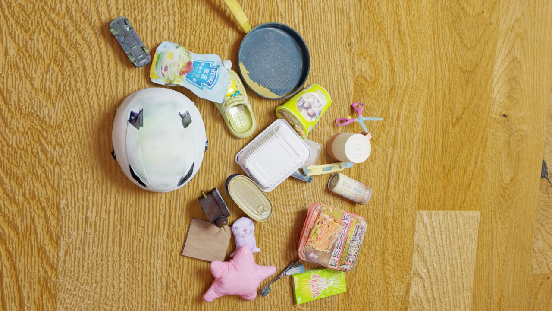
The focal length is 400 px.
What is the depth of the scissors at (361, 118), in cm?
110.0
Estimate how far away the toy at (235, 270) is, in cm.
103.9
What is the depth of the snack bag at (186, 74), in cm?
95.3
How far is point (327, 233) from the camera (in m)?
1.065
